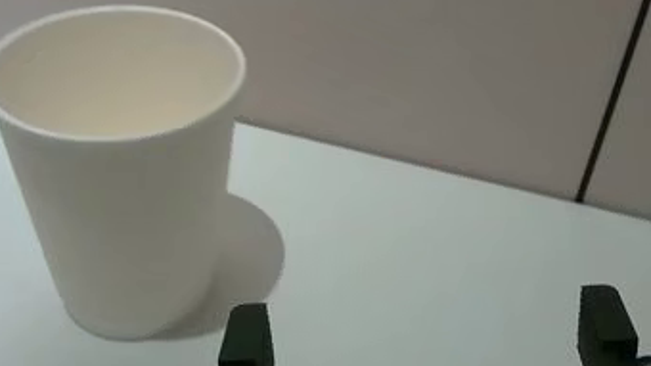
sensor-to-cup at pixel (112, 98) distance = 31.0 cm.
the cup at pixel (112, 98) tip-to-tip length = 12.6 cm.
width of the cup at pixel (112, 98) in scene = 7.9 cm.
